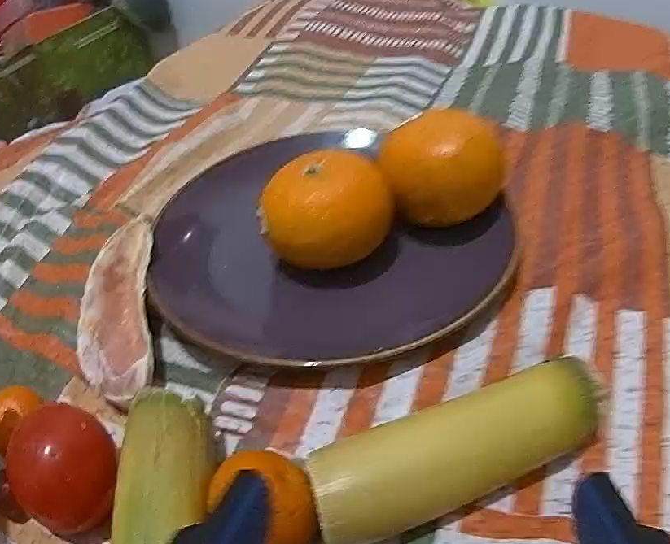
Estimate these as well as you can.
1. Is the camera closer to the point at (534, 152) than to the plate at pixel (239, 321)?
no
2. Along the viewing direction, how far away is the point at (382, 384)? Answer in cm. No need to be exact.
The point at (382, 384) sits about 20 centimetres away.
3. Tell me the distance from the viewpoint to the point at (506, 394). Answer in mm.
The depth is 165 millimetres.
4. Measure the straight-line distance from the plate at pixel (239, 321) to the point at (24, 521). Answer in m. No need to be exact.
It comes to 0.13 metres.
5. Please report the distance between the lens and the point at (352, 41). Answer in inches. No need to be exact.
Depth: 20 inches.
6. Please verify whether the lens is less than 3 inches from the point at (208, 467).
no
